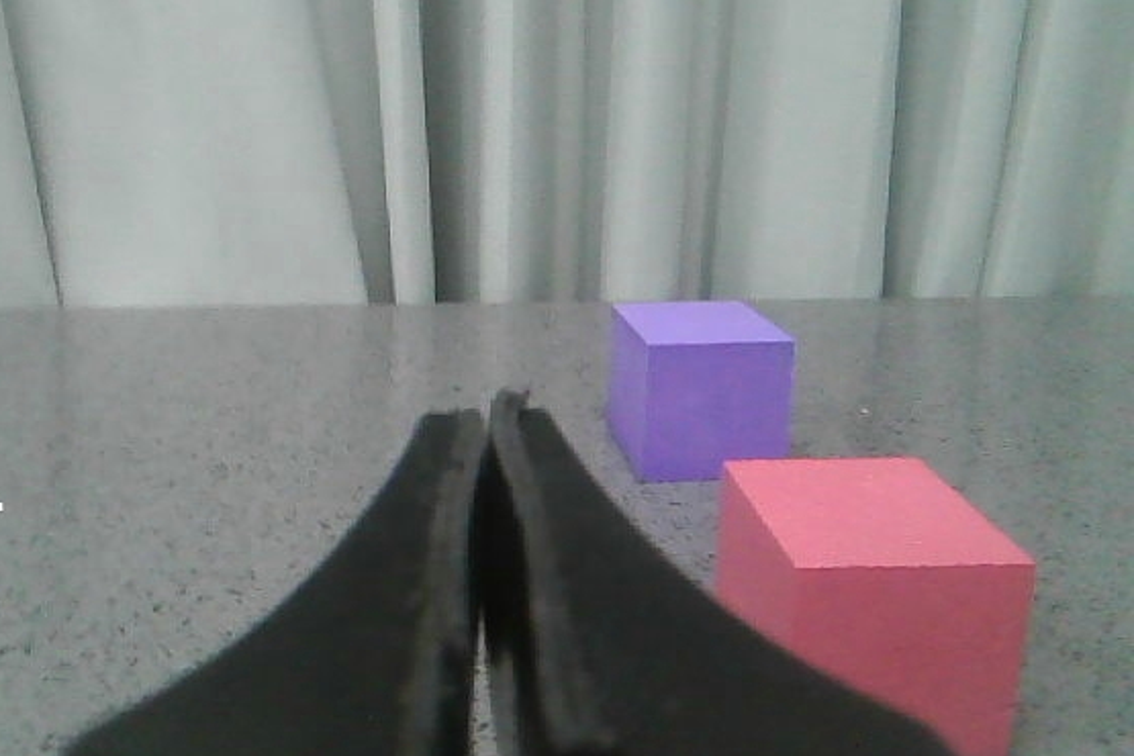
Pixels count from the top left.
To get to the pink-red cube at (x=873, y=593), does the purple cube at (x=699, y=385) need to travel up or down in the frame?
Down

Is the measured width of the purple cube at (x=699, y=385) below 5.5 cm? Yes or no?
No

From where the camera sits, is the purple cube at (x=699, y=385) farther or closer than the pink-red cube at (x=873, y=593)?
Farther

